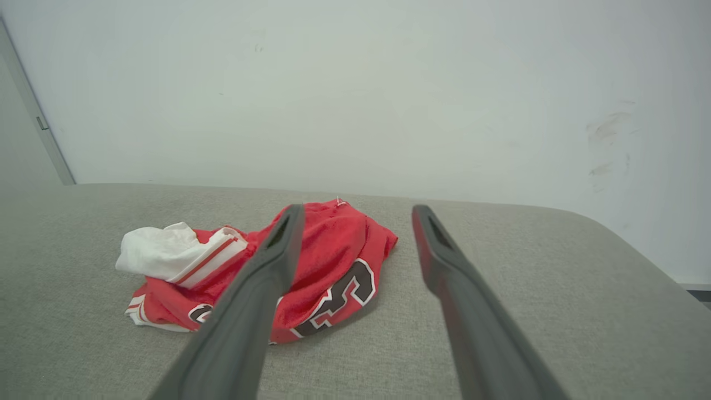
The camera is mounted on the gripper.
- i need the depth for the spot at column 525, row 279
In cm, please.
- Around 29.5 centimeters.
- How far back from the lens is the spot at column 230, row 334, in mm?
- Maybe 61 millimeters.
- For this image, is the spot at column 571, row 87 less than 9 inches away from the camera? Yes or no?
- no
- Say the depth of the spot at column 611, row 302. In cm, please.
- Its depth is about 26.9 centimeters.
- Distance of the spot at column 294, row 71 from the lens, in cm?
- I'd say 57.5 centimeters.
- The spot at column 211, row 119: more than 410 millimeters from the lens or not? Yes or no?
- yes
